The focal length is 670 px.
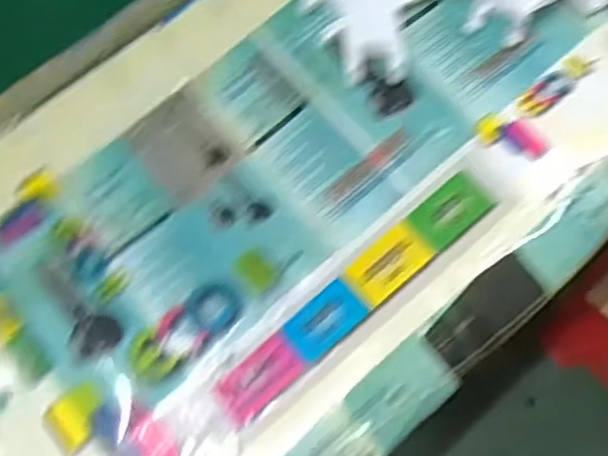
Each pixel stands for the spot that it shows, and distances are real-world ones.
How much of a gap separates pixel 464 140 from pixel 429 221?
0.064 metres

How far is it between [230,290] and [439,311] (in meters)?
0.132

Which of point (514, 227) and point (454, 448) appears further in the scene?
point (454, 448)

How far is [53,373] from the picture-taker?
1.407ft

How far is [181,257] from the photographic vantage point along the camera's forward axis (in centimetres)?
44.5

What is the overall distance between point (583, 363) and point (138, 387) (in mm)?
852

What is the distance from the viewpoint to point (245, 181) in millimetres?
459

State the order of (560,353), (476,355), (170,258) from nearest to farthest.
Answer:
(476,355), (170,258), (560,353)

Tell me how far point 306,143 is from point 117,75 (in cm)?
14.2

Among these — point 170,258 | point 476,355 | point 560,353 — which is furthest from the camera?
point 560,353

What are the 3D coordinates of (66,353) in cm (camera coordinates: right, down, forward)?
(-14.3, 7.6, 43.3)

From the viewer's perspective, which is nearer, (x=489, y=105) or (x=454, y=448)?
(x=489, y=105)

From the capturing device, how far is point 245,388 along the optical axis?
0.410m

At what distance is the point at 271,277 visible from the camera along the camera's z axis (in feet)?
1.423

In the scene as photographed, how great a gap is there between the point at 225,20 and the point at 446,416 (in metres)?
0.787

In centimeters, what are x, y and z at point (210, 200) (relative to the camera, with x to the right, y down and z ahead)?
(-6.0, -1.9, 45.7)

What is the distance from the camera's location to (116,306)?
439mm

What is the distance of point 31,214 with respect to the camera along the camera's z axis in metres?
0.466

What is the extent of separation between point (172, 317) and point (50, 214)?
11.1 cm

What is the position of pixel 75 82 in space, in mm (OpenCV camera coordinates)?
(-155, -101, 482)

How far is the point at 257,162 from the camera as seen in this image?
461 millimetres

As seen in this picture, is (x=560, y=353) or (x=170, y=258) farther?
(x=560, y=353)

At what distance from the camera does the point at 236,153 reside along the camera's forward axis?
0.465 metres
